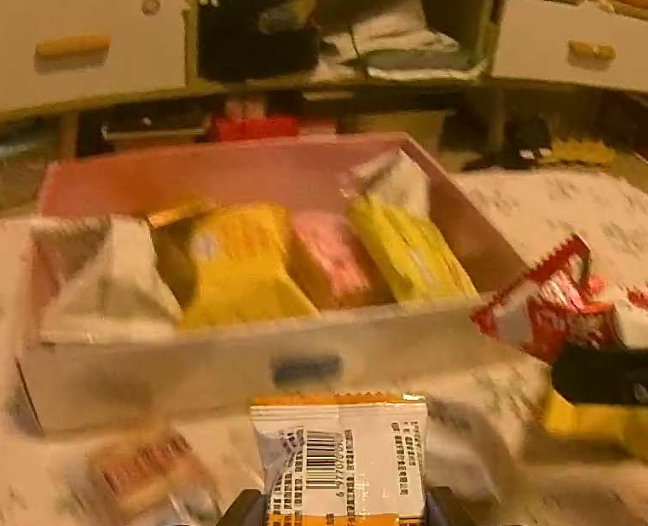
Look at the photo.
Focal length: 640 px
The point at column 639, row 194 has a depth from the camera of 535 mm.
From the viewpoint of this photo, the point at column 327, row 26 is 1104 mm away.
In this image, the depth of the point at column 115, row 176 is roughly 408 mm.
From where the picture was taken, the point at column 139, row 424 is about 273 mm away.
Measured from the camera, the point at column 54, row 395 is 252 mm away.
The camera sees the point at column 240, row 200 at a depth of 442 mm.
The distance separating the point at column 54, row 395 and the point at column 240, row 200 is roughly 222 mm.
